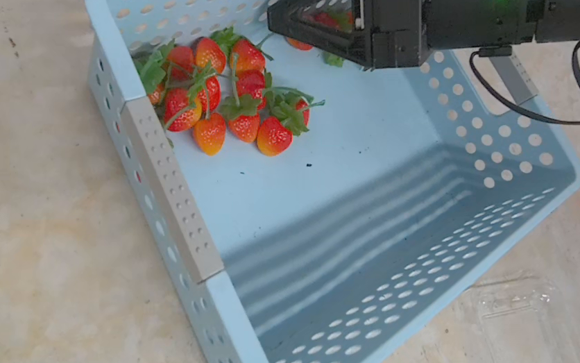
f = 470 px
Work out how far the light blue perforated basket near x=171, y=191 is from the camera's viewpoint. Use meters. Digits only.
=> 0.191
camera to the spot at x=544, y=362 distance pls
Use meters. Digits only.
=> 0.408
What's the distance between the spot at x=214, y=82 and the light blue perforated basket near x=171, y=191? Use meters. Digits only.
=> 0.114
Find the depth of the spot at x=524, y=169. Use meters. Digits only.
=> 0.380
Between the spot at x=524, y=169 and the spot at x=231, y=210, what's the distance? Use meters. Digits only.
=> 0.229
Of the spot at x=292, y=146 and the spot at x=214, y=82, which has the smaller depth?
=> spot at x=214, y=82
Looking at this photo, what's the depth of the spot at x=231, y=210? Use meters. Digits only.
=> 0.290
